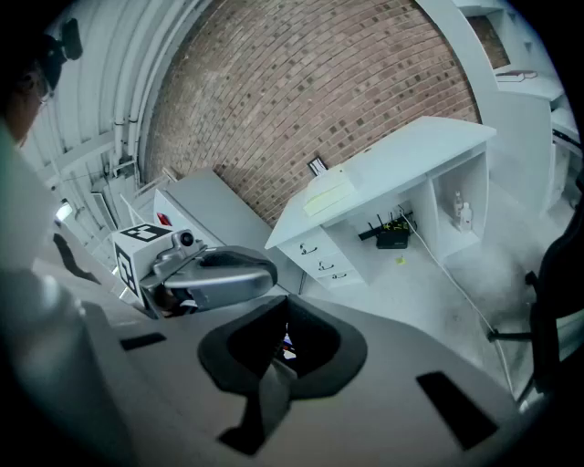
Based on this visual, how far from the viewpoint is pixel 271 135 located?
0.908 meters

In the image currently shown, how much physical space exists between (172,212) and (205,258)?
0.994m

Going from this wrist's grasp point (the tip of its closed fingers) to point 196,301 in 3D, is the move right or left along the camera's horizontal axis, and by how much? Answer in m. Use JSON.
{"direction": "left", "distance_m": 0.073}

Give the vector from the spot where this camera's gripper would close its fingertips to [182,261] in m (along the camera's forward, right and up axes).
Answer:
(0.020, -0.112, 0.018)

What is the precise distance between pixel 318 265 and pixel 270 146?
0.947 m

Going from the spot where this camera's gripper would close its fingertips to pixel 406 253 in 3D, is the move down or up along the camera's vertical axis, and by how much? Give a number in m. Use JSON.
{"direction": "down", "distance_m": 0.122}

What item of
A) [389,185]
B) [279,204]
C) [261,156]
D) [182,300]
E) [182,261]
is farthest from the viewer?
[279,204]

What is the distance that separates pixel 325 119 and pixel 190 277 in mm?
1069

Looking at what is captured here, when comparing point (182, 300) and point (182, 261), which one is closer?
point (182, 300)

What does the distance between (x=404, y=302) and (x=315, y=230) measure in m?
0.736

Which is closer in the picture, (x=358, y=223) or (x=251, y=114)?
(x=251, y=114)

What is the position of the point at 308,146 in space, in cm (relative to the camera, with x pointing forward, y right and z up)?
(90.8, 13.6, 60.6)

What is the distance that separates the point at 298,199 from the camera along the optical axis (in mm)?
1029

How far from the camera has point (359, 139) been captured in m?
0.782

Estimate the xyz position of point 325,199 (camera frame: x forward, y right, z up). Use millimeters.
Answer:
(585, 153, 134)

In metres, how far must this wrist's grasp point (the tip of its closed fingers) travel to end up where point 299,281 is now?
1.397

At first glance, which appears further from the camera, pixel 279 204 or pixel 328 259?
pixel 279 204

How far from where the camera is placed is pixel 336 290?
3.535 ft

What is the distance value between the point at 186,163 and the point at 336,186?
158.2 centimetres

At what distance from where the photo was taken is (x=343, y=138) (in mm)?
810

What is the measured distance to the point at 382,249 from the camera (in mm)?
1021

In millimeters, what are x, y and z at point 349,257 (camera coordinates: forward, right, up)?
(796, 366, -171)

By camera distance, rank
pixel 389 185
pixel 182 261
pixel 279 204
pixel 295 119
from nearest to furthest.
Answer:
1. pixel 182 261
2. pixel 389 185
3. pixel 295 119
4. pixel 279 204

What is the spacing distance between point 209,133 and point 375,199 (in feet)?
4.462

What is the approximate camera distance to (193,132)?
38.33 inches

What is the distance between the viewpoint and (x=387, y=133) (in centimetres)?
69.9

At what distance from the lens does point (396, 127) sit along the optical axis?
65.0 cm
